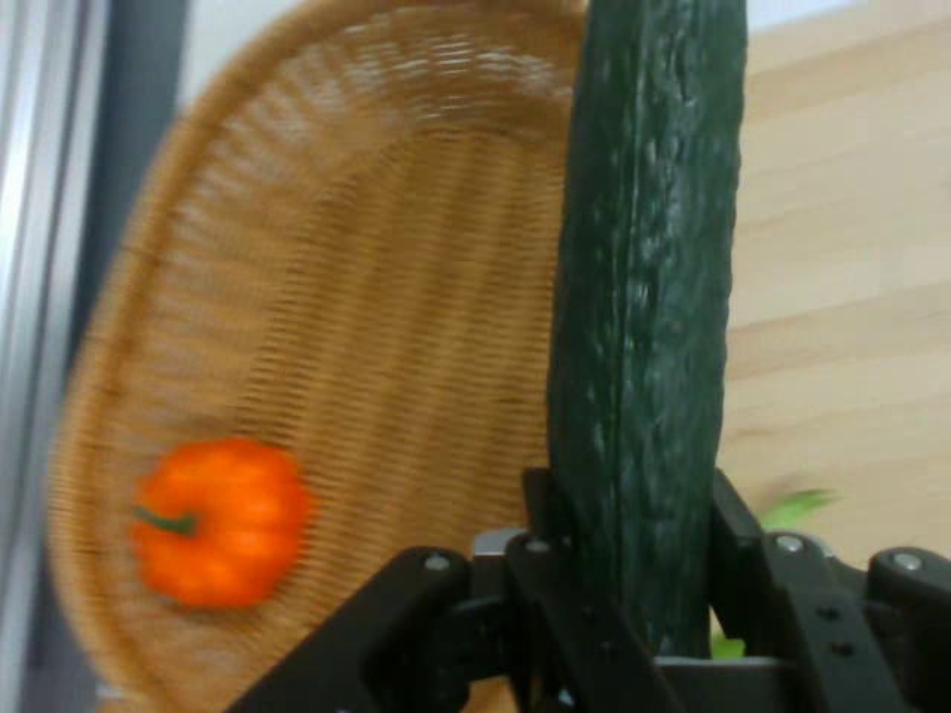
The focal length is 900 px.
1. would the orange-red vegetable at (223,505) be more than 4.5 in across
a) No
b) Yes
a
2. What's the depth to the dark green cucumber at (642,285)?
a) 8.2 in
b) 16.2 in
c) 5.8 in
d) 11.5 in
c
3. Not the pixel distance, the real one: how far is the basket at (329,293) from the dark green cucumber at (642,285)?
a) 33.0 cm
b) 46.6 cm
a
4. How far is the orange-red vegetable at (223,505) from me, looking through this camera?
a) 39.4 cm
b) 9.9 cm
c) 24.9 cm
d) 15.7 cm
a
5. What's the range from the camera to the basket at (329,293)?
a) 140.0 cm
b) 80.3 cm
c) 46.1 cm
c
